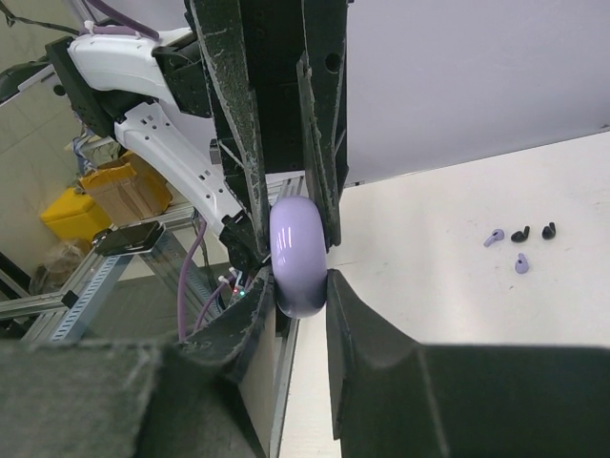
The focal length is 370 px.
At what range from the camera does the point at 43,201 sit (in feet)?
8.109

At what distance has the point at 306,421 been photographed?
40.5 cm

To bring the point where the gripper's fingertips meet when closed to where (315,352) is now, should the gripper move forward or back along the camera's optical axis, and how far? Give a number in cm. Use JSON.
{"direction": "forward", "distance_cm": 31.8}

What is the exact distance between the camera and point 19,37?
80.34 inches

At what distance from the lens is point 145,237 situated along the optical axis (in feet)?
2.655

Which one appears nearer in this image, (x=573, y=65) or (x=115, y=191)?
(x=573, y=65)

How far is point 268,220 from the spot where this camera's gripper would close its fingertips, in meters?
0.026

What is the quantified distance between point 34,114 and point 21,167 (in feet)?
1.303

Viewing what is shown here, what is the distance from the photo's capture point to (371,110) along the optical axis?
70.7cm

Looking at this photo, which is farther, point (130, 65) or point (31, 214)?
point (31, 214)

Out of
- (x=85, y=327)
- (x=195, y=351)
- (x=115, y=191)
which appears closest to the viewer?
(x=195, y=351)

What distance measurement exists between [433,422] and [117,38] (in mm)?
446

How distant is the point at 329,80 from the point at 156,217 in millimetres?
840

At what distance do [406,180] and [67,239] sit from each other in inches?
100.56

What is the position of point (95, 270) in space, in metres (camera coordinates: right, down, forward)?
(-0.462, 0.085, 0.807)

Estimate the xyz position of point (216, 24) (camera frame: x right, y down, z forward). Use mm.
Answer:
(-38, -87, 154)

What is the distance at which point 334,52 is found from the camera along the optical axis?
0.530 ft

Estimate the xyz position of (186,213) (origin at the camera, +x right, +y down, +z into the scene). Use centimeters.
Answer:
(-28.2, -4.3, 87.1)

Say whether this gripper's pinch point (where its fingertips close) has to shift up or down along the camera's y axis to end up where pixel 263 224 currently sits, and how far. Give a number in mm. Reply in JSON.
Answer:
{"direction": "up", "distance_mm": 20}

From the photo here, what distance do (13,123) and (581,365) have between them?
307.7 centimetres

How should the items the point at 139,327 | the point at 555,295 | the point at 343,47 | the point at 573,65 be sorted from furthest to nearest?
the point at 139,327 > the point at 573,65 > the point at 555,295 > the point at 343,47

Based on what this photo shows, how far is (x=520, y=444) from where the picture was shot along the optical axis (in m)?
0.029

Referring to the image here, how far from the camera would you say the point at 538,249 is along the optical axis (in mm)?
470

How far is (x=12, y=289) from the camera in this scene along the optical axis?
2246mm

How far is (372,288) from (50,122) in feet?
9.572

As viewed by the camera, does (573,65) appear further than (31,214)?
No

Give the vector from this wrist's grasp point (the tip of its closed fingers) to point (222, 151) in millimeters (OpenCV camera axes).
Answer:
(-44, -61, 51)
